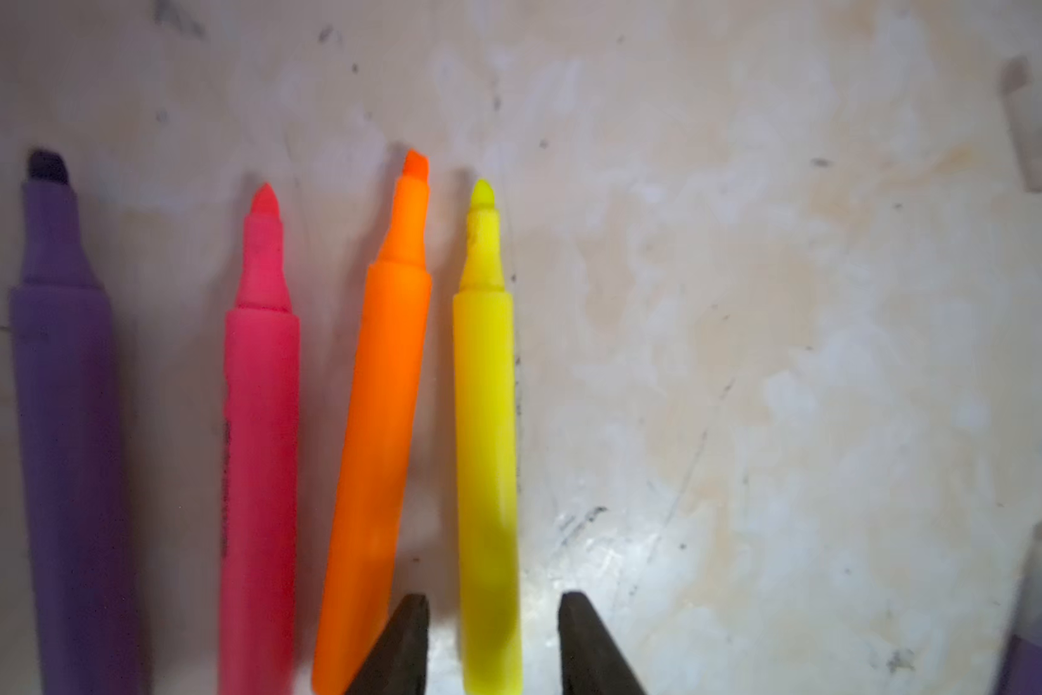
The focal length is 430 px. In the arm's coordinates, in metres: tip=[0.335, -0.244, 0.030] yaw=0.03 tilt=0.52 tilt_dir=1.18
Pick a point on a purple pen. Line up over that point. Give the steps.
Purple pen: pixel (93, 685)
Where the gripper would land: (487, 609)
Error right in the picture ≈ -0.080 m
Error up in the picture ≈ -0.008 m
Picture right, in the arm's axes = (cos(yaw), sin(yaw)) = (cos(0.03), sin(0.03)) = (1.000, 0.030)
Picture up, in the arm's axes = (-sin(yaw), cos(yaw)) = (-0.030, 1.000)
Move = error right × picture right + error up × picture up = -0.080 × (1.000, 0.030) + (-0.008) × (-0.030, 1.000) = (-0.080, -0.010) m
Goal = tip + move = (0.335, -0.244) + (-0.080, -0.010) = (0.255, -0.254) m
Length of the move = √((-0.080)² + (-0.010)²) = 0.081 m
Already lined up (within 0.02 m)? 0.081 ≥ 0.02, so no
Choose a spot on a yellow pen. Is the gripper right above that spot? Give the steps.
Yellow pen: pixel (486, 437)
Where the gripper would land: (487, 609)
Error right in the picture ≈ 0.000 m
Error up in the picture ≈ 0.038 m
Picture right, in the arm's axes = (cos(yaw), sin(yaw)) = (cos(0.03), sin(0.03)) = (1.000, 0.030)
Picture up, in the arm's axes = (-sin(yaw), cos(yaw)) = (-0.030, 1.000)
Move = error right × picture right + error up × picture up = 0.000 × (1.000, 0.030) + 0.038 × (-0.030, 1.000) = (-0.001, 0.038) m
Goal = tip + move = (0.335, -0.244) + (-0.001, 0.038) = (0.334, -0.206) m
Length of the move = √((-0.001)² + 0.038²) = 0.038 m
Lined up (within 0.02 m)? 0.038 ≥ 0.02, so no
